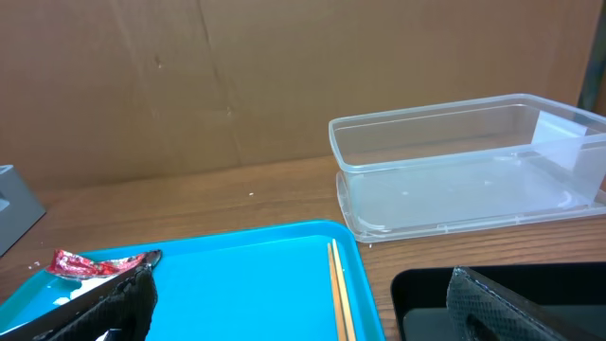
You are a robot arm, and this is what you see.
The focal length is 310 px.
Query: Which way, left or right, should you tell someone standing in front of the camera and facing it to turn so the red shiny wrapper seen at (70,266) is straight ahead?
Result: Right.
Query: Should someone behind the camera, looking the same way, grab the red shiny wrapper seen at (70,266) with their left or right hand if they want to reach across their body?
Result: Right.
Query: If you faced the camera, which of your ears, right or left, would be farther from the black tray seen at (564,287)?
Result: Right.
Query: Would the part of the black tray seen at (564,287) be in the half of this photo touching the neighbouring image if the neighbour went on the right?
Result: Yes.
